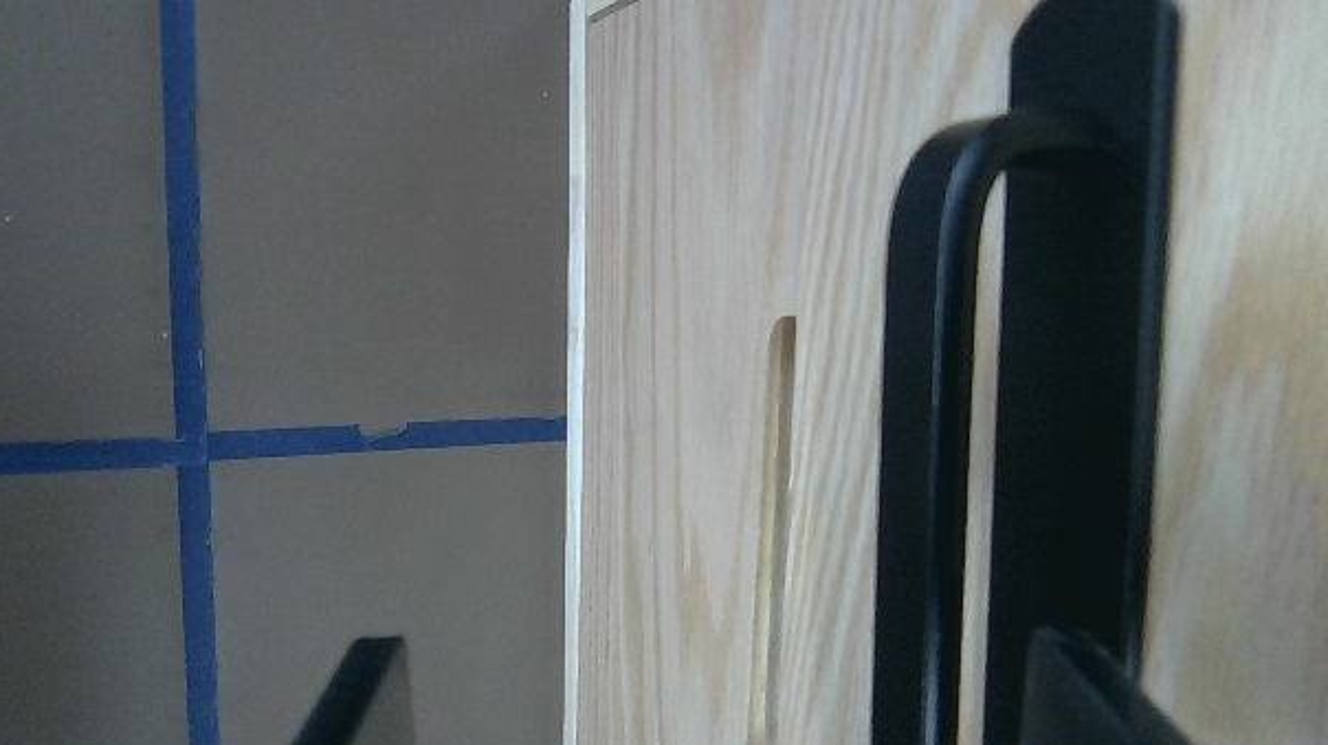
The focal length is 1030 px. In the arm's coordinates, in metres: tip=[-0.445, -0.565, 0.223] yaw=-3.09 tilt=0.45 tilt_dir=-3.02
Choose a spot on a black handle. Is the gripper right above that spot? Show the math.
Black handle: at (1076, 442)
Where the gripper would land: (409, 430)
Error right in the picture ~ 0.060 m
Error up in the picture ~ 0.032 m
Picture right, in the arm's axes = (cos(yaw), sin(yaw)) = (cos(-3.09), sin(-3.09)) = (-0.999, -0.052)
Picture up, in the arm's axes = (-sin(yaw), cos(yaw)) = (0.052, -0.999)
Move = error right * picture right + error up * picture up = 0.060 * (-0.999, -0.052) + 0.032 * (0.052, -0.999) = (-0.058, -0.035) m
Goal = tip + move = (-0.445, -0.565) + (-0.058, -0.035) = (-0.503, -0.600) m
Distance to move = sqrt((-0.058)**2 + (-0.035)**2) = 0.068 m
Lined up (within 0.02 m)? 0.068 >= 0.02, so no
